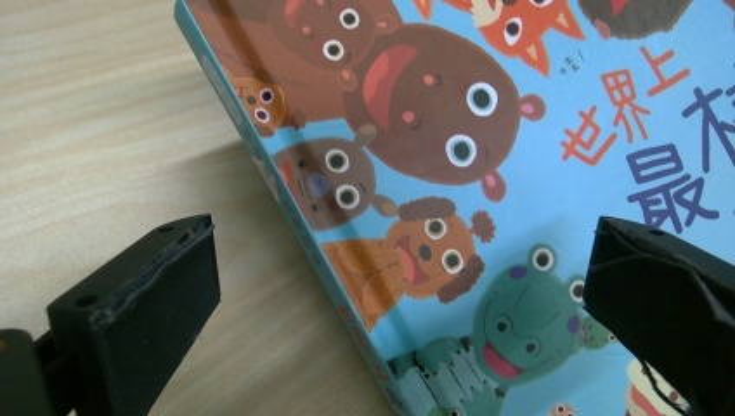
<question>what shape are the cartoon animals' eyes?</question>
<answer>They're round.</answer>
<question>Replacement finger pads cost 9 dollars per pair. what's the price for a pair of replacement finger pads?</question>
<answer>A pair costs 9 dollars.</answer>
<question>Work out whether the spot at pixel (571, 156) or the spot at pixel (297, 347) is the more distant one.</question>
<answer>the spot at pixel (297, 347)</answer>
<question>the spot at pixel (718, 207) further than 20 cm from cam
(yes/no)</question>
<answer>no</answer>
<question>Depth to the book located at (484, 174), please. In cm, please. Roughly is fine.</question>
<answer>The book located at (484, 174) sits about 9 cm away.</answer>
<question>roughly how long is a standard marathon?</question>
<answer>A marathon is about 42.2 km long.</answer>
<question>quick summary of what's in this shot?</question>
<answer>A blue picture book or box with cartoon animals and Chinese characters on it lies on a light wood-look surface, with two black gripper fingers at the edges of the frame.</answer>
